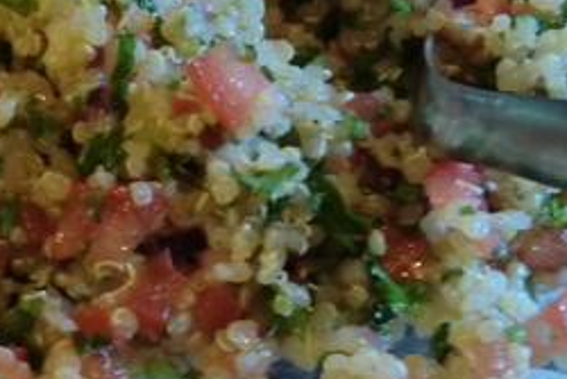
What depth would a depth sensor at the camera report for the diced red tomato at pixel (155, 296)? approximately 22.1 cm
